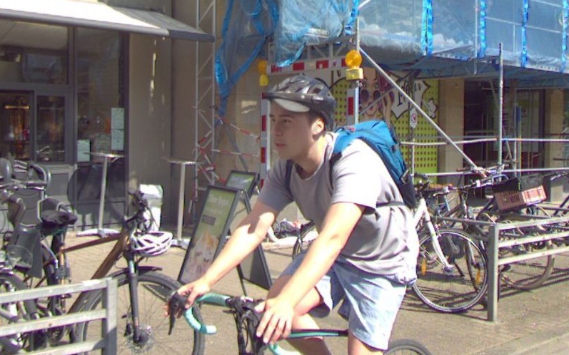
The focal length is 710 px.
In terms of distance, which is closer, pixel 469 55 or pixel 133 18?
pixel 133 18

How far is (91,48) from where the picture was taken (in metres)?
11.8

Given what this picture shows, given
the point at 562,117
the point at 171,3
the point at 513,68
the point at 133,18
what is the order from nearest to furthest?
the point at 133,18
the point at 171,3
the point at 513,68
the point at 562,117

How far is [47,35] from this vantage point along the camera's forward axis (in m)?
12.3

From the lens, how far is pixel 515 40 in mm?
11238

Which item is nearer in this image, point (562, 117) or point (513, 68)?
point (513, 68)

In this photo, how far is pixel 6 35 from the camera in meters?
12.2

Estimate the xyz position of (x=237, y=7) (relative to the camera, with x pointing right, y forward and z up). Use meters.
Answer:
(-0.65, 9.56, 2.24)

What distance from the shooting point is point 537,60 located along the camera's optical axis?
11775mm

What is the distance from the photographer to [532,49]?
1163cm

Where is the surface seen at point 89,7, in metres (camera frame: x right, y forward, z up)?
(-2.62, 9.23, 2.20)

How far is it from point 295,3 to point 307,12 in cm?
19

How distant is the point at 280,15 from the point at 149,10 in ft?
10.2

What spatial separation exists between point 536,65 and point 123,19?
6.91m

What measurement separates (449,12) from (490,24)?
102 centimetres

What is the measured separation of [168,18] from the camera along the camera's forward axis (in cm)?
993

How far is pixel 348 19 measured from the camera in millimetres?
8589

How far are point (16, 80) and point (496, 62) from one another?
7.34 meters

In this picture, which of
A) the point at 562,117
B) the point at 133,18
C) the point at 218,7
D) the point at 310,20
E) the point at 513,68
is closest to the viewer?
the point at 310,20

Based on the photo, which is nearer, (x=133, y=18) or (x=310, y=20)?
(x=310, y=20)

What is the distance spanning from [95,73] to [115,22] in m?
3.65

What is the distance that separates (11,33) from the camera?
11959mm

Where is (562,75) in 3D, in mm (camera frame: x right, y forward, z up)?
(4965, 13125, 1770)
